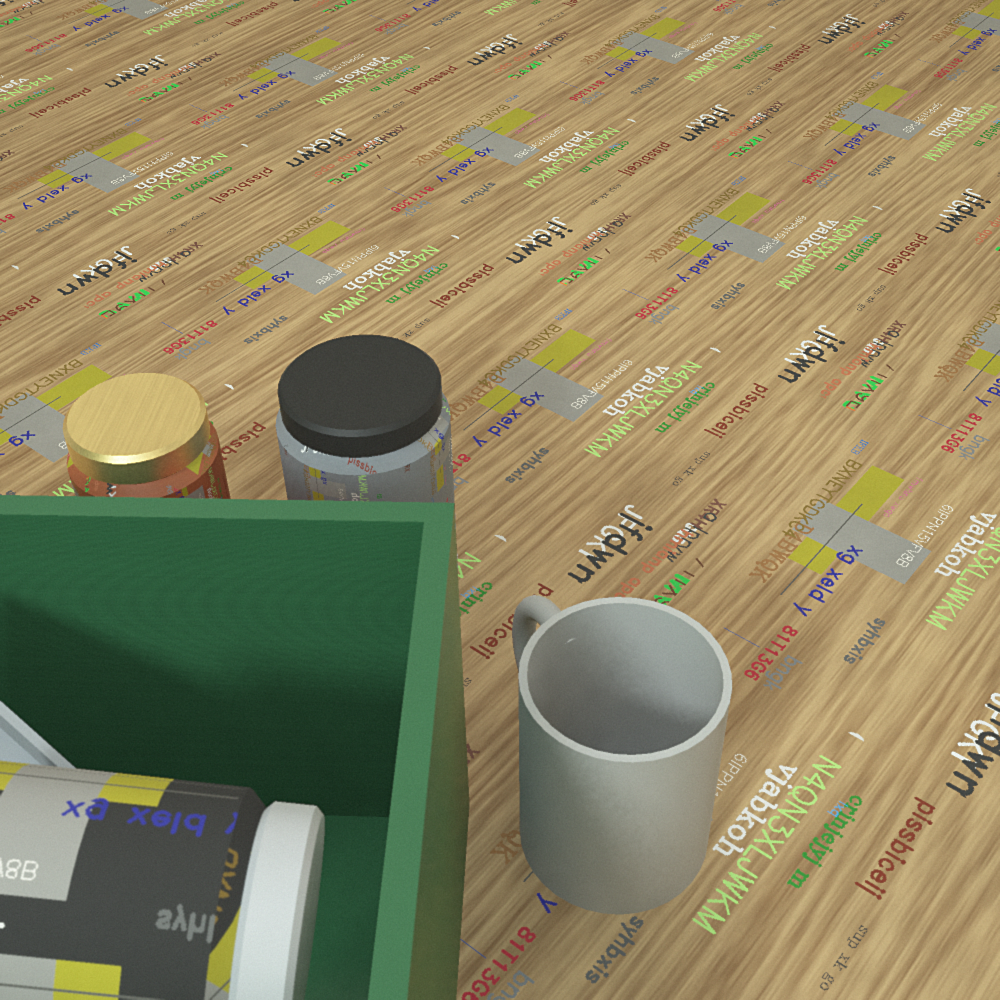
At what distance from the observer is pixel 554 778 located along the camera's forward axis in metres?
0.488

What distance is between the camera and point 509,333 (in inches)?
31.81

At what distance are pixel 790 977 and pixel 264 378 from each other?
43.7cm

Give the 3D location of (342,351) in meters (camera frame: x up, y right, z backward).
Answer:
(0.064, -0.068, -0.595)

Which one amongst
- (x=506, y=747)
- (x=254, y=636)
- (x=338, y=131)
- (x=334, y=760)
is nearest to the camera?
(x=254, y=636)

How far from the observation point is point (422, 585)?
1.396ft

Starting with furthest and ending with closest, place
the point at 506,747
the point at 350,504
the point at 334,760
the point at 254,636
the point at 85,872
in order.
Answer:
the point at 506,747, the point at 334,760, the point at 254,636, the point at 350,504, the point at 85,872

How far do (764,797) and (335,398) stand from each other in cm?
24.2

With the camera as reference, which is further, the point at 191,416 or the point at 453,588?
the point at 191,416

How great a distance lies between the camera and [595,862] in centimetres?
50.9

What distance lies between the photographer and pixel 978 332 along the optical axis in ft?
2.631

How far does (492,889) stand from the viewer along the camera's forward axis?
0.539m

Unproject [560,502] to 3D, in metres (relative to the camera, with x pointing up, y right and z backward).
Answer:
(-0.001, 0.031, -0.701)

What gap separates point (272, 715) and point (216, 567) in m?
0.080

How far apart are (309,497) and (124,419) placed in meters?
0.083

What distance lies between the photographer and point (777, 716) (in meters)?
0.599

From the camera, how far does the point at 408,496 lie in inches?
22.93

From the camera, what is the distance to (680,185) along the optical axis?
0.928 m

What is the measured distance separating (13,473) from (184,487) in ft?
0.708

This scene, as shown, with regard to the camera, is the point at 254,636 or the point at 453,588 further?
the point at 254,636

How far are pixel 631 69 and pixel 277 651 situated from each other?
2.309 feet

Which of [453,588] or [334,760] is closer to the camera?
[453,588]

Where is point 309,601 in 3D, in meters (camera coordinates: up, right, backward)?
(-0.035, -0.066, -0.475)
